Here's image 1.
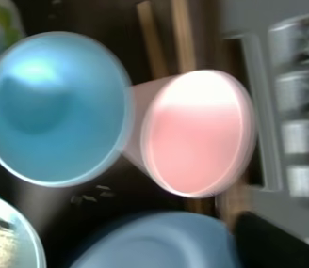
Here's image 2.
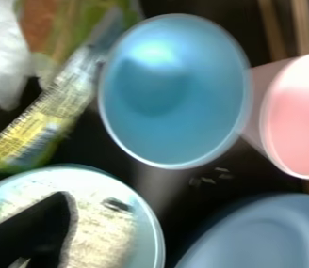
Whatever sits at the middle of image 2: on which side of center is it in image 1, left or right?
Left.

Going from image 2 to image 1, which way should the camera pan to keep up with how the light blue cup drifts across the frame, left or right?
Left.

